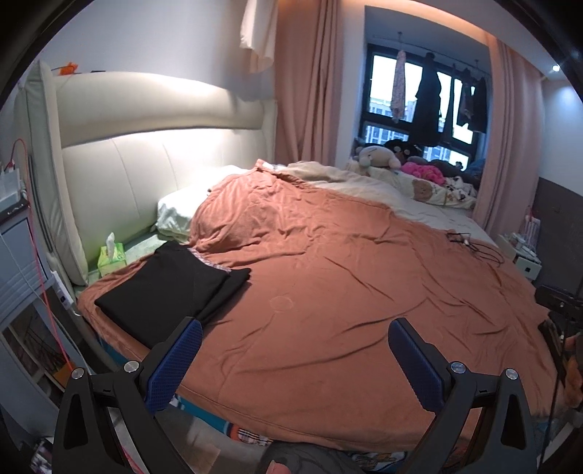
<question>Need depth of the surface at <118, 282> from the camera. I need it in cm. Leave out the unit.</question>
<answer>46.8</answer>
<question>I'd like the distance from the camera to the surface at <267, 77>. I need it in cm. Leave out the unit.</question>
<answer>139.7</answer>
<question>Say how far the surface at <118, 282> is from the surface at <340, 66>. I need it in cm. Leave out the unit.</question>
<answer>190.7</answer>
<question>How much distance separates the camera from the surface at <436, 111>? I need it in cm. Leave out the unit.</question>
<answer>151.4</answer>
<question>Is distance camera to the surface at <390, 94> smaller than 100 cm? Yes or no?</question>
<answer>No.</answer>
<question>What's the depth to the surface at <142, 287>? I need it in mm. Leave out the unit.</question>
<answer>440</answer>
